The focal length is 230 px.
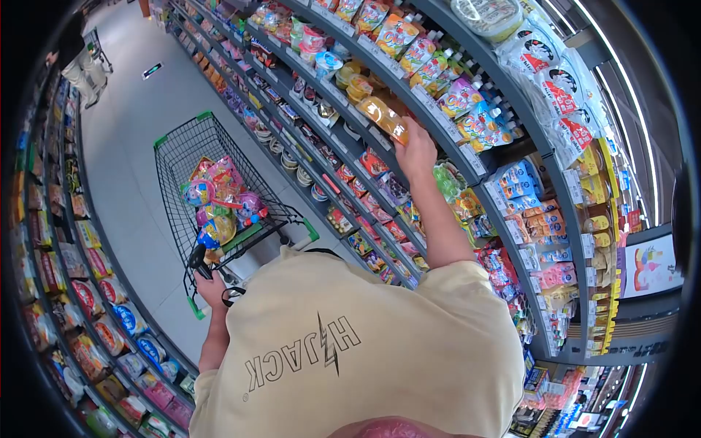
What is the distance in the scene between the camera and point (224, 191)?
95.4 cm

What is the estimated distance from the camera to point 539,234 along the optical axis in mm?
529

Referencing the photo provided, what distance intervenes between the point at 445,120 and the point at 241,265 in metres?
1.484

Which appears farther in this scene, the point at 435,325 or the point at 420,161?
the point at 420,161

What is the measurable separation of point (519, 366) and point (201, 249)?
0.796 metres

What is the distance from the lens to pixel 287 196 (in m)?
1.739

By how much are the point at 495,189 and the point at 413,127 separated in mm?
305

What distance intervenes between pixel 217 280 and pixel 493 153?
38.62 inches

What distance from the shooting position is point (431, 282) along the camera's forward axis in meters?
0.376

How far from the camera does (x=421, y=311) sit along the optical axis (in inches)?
10.15

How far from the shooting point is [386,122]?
21.39 inches

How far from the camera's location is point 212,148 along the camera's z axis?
1.114 metres

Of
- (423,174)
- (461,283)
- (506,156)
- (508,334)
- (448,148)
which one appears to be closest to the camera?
(508,334)

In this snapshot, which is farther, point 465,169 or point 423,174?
point 465,169

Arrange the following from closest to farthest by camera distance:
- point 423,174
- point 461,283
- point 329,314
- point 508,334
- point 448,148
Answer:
point 508,334
point 329,314
point 461,283
point 423,174
point 448,148

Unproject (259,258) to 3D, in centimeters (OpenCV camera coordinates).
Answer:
(-62.3, 26.4, 145.9)

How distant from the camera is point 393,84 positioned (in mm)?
534

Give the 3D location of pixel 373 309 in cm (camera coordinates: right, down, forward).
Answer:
(3.1, 11.8, 27.9)

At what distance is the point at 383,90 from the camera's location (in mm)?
757

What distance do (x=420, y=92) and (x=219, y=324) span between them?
0.830 metres

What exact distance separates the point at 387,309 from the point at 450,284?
0.502 feet

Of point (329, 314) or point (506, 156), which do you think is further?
point (506, 156)

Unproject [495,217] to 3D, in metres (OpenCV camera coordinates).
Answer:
(0.465, -0.009, 0.612)
